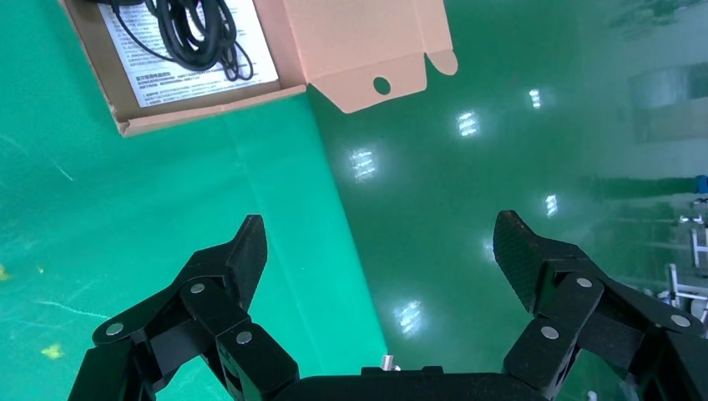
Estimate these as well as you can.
What distance separates pixel column 360, row 361 from the camera, in cm? Return JSON.

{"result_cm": 49.4}

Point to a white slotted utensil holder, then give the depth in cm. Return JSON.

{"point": null, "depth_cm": null}

Depth of pixel column 74, row 63 from the viewer, in cm? Return JSON.

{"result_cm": 30.7}

